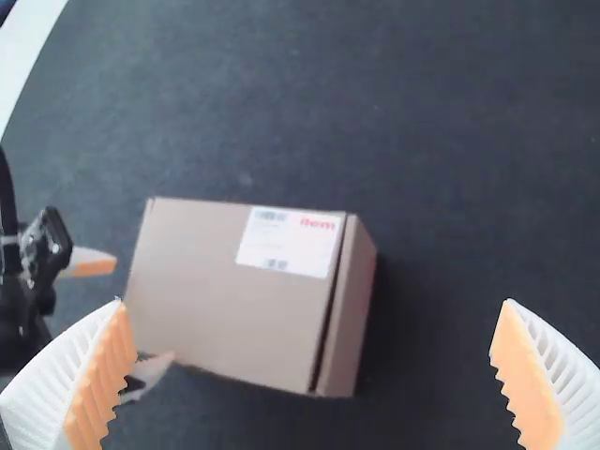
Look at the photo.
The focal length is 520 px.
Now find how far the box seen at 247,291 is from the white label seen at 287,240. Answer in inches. 1.8 in
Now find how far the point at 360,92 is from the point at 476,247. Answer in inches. 7.6 in
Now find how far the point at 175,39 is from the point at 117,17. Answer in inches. 6.1 in
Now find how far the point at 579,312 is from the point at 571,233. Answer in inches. 2.7 in
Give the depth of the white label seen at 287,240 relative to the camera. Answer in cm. 36.0 cm
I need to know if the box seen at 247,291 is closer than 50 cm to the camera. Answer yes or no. yes
